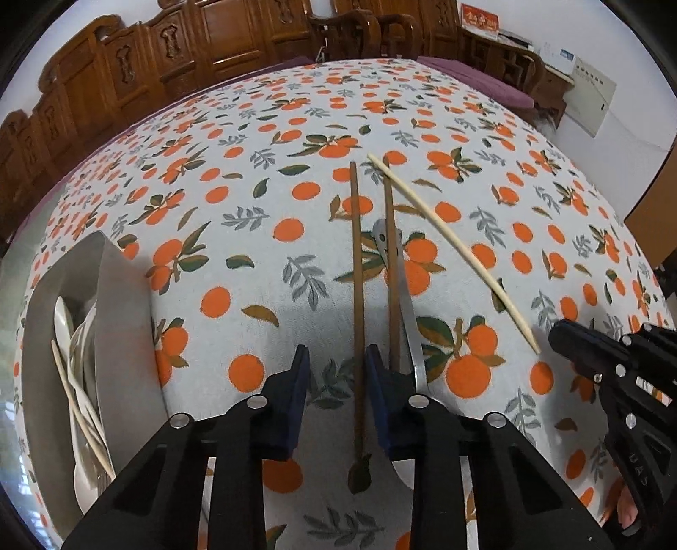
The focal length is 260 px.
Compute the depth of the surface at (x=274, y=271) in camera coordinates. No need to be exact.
16 cm
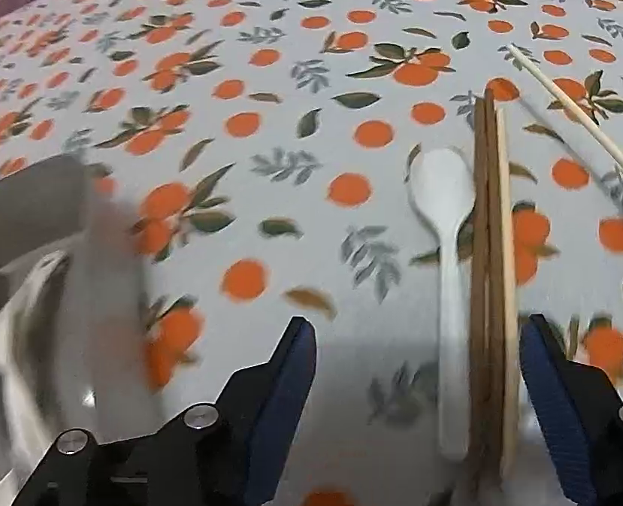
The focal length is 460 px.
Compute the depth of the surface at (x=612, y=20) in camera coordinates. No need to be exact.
29 cm
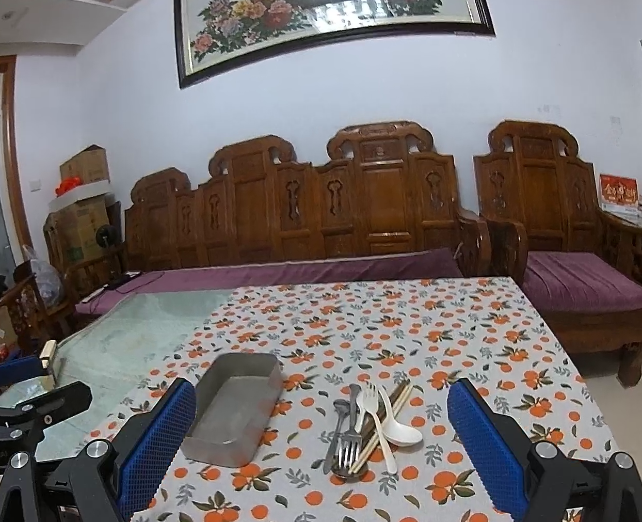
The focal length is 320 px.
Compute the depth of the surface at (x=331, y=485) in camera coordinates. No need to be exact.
31 cm
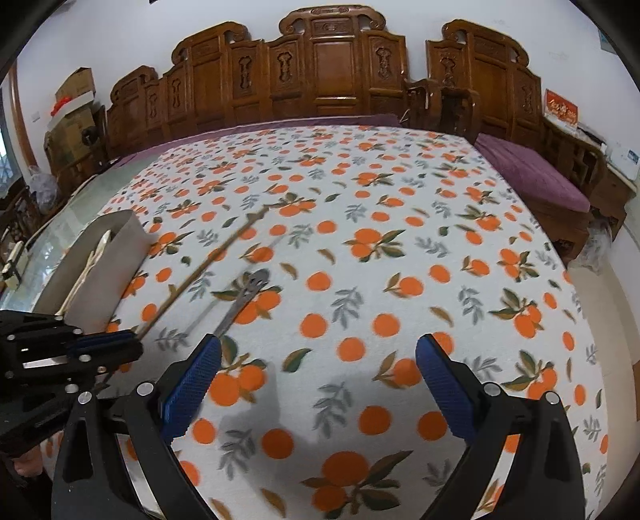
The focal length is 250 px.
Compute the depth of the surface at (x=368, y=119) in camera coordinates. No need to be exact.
94 cm
